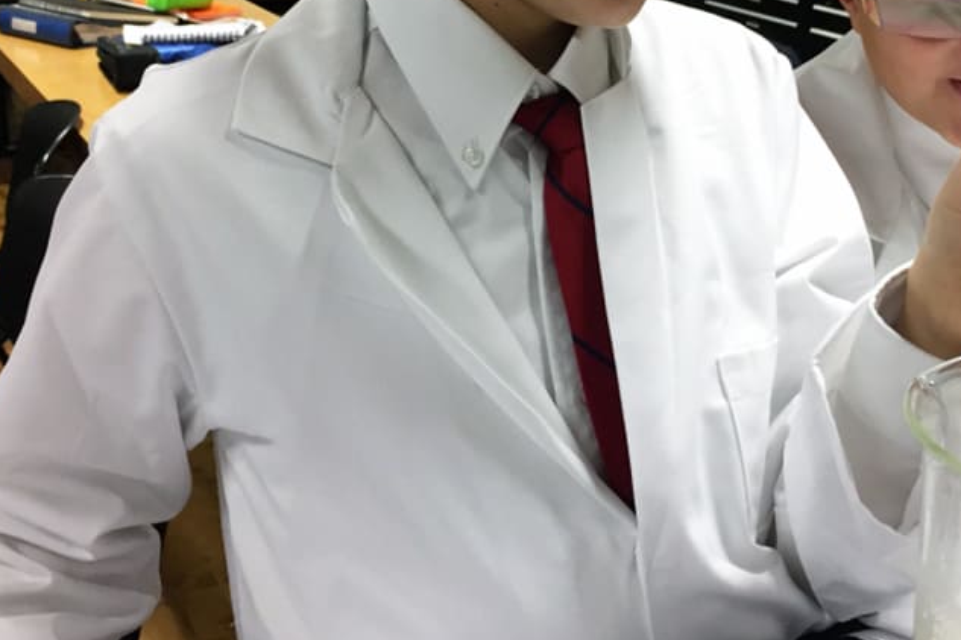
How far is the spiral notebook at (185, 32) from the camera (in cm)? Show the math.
Edge pixels: (121, 36), (263, 29)
Actual span ≈ 34.4 cm
Span in the image = √((263 − 121)² + (36 − 29)²) = 142 px
Focal length ≈ 1350 px
Depth = focal length × actual span / span in the image = 1350 × 34.4 / 142 = 327.0 cm
